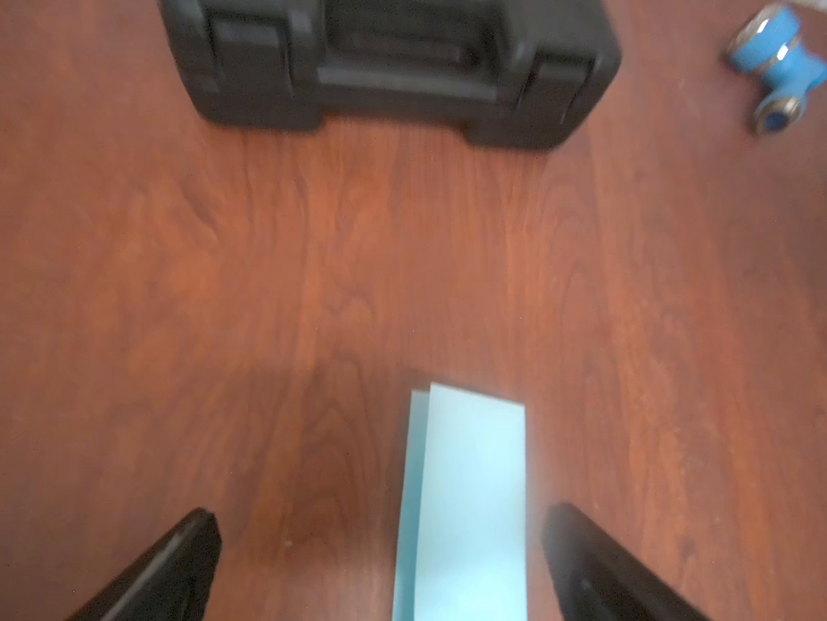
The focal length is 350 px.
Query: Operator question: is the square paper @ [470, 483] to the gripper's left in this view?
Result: No.
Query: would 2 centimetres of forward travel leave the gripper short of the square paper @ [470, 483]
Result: Yes.
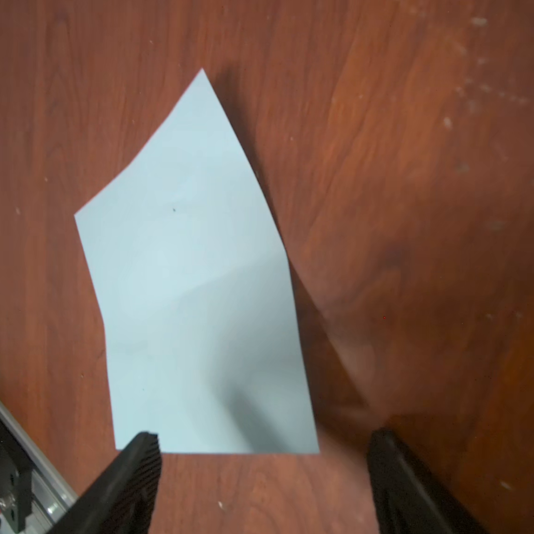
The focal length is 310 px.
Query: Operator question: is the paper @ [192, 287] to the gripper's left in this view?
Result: Yes.
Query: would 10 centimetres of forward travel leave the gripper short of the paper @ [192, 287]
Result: No.
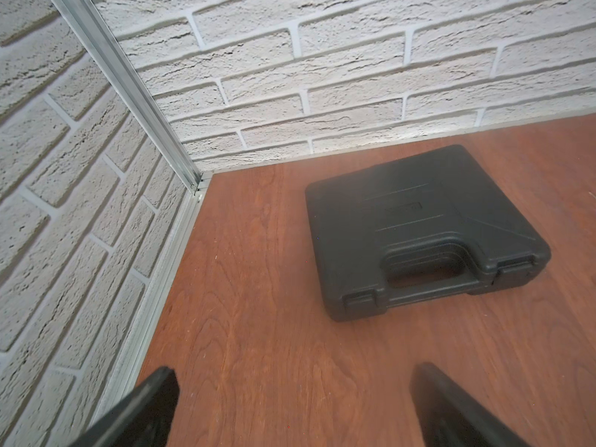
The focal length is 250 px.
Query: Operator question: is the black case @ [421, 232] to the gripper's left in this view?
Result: No.
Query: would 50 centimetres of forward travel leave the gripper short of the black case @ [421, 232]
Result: No.
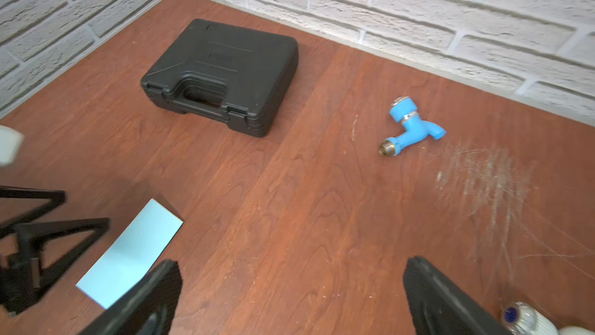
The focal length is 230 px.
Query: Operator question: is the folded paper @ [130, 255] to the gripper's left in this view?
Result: Yes.
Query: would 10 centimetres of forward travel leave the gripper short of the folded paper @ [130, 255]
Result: Yes.
